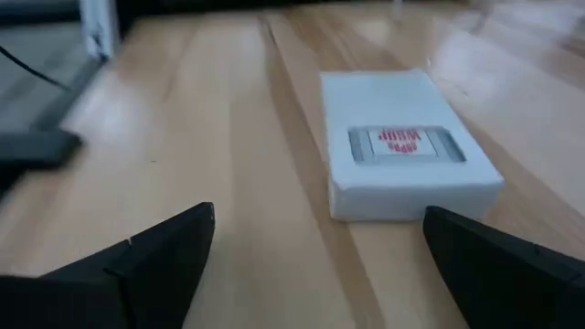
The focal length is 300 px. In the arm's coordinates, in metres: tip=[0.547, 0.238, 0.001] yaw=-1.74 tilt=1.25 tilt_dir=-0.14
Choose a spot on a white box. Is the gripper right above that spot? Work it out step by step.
White box: at (393, 181)
Going straight down, the gripper lands at: (321, 232)
Offset right in the picture: about 0.026 m
Offset up in the picture: about 0.006 m
Picture right, in the arm's axes = (cos(yaw), sin(yaw)) = (cos(-1.74), sin(-1.74)) = (-0.168, -0.986)
Picture up, in the arm's axes = (-sin(yaw), cos(yaw)) = (0.986, -0.168)
Move = offset right * picture right + offset up * picture up = 0.026 * (-0.168, -0.986) + 0.006 * (0.986, -0.168) = (0.002, -0.027) m
Target = tip + move = (0.547, 0.238) + (0.002, -0.027) = (0.549, 0.211) m
Length of the move = sqrt(0.002^2 + (-0.027)^2) = 0.027 m
Lined up (within 0.02 m)? 0.027 >= 0.02, so no
